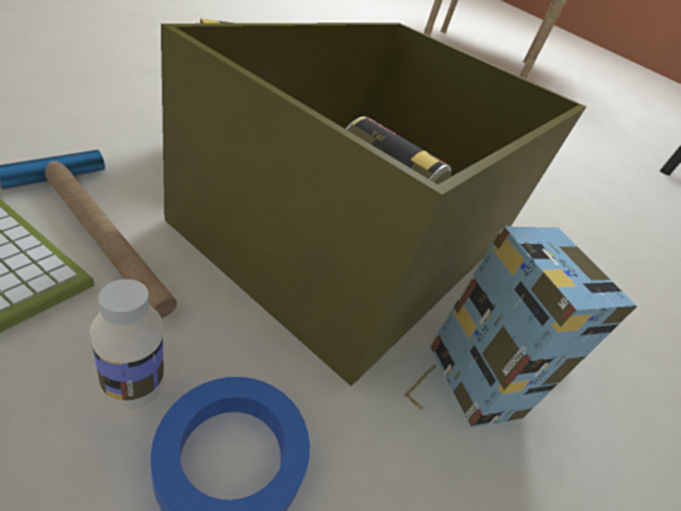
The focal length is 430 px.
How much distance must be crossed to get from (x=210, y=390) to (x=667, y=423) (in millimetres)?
489

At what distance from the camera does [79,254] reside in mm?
444

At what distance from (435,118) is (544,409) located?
0.439 m

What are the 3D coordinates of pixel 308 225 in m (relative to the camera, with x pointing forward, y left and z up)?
(0.357, 0.027, 0.025)

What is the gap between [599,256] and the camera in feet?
2.349

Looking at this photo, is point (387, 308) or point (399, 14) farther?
point (399, 14)

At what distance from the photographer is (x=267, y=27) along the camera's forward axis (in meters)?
0.459

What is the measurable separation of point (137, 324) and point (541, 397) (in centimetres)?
35.4

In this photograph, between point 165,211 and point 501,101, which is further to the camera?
point 501,101

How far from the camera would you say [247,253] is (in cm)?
43.0

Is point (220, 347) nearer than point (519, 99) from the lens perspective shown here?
Yes

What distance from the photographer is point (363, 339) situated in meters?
0.368

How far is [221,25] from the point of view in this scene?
0.419m

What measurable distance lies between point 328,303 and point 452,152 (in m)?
0.401

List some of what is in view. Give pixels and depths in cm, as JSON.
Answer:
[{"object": "hammer", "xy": [89, 215], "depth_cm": 45.6}, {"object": "box", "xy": [525, 323], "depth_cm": 34.1}, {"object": "bottle", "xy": [128, 346], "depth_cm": 29.1}]

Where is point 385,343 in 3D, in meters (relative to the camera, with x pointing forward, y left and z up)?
(0.413, -0.044, -0.085)

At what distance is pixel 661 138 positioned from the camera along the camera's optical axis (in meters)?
1.419

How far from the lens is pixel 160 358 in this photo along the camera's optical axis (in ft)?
1.072
